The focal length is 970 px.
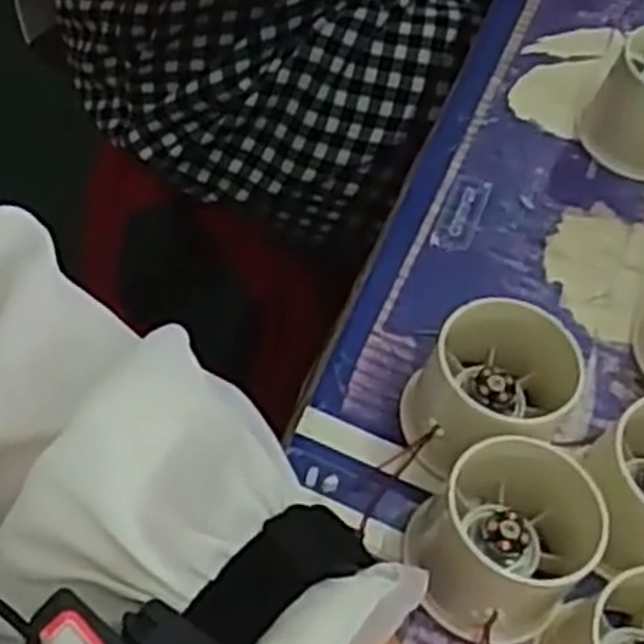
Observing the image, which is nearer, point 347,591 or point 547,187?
point 347,591

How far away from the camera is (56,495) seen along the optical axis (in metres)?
0.28

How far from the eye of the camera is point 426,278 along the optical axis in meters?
0.43

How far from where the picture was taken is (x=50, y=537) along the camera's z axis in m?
0.28

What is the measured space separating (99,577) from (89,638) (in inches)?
1.09

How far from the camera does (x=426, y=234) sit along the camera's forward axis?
1.436 feet

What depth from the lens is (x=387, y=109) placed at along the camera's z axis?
2.091 ft

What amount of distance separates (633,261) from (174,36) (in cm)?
33.3

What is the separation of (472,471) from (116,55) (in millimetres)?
433

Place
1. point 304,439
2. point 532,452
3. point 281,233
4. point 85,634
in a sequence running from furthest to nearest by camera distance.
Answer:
point 281,233
point 304,439
point 532,452
point 85,634

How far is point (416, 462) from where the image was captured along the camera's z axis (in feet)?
1.23

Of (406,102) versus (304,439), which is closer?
(304,439)

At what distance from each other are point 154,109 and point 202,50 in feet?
0.17

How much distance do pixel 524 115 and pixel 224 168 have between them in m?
0.24

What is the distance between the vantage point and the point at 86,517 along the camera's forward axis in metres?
0.28

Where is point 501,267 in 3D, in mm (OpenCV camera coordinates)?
(78, -24, 437)

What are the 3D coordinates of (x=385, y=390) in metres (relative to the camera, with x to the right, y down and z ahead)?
(0.025, 0.027, 0.394)

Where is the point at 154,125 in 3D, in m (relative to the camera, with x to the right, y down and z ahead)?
(-0.112, -0.132, 0.642)

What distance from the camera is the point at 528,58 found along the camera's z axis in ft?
1.68

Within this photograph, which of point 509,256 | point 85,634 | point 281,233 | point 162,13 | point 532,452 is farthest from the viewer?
point 281,233

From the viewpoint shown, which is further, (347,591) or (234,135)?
(234,135)

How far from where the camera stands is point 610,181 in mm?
473

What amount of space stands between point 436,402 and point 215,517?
4.15 inches
